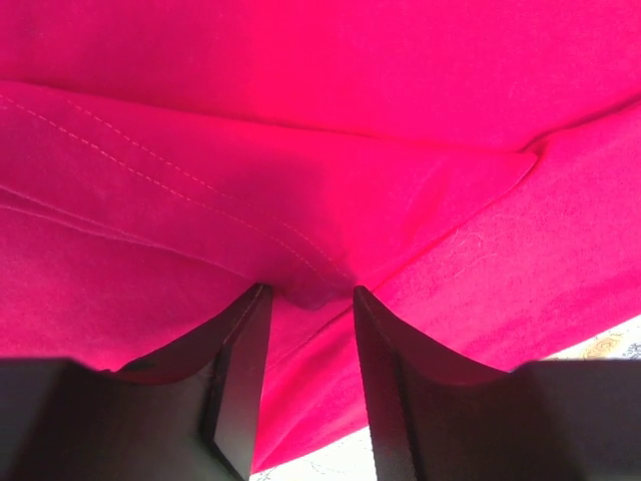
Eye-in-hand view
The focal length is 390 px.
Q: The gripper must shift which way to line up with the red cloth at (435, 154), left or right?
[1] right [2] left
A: 1
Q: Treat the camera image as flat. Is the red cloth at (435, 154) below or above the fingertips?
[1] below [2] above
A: 2
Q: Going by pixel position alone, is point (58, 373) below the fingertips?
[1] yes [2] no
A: 1
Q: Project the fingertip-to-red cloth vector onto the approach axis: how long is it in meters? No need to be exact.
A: 0.02 metres
